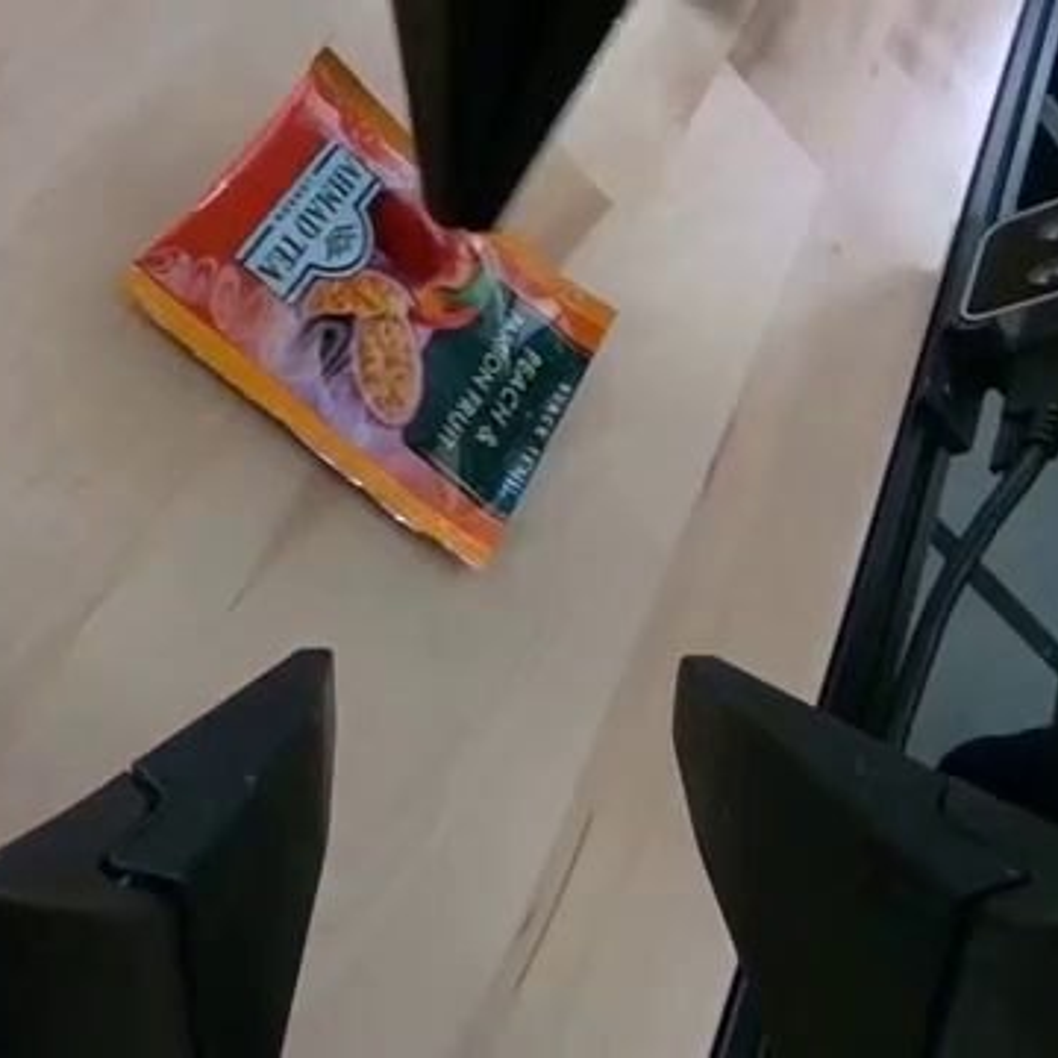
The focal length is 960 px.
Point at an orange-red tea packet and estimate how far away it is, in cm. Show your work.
Location: (404, 336)
Edges: (226, 171), (542, 449)
Size in the image = √((542 - 226)² + (449 - 171)²) = 421 px
Actual size ≈ 7.3 cm
Distance = focal length · actual size / size in the image = 960 · 7.3 / 421 = 16.6 cm
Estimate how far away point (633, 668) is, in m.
0.186
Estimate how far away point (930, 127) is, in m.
0.294
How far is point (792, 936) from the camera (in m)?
0.081
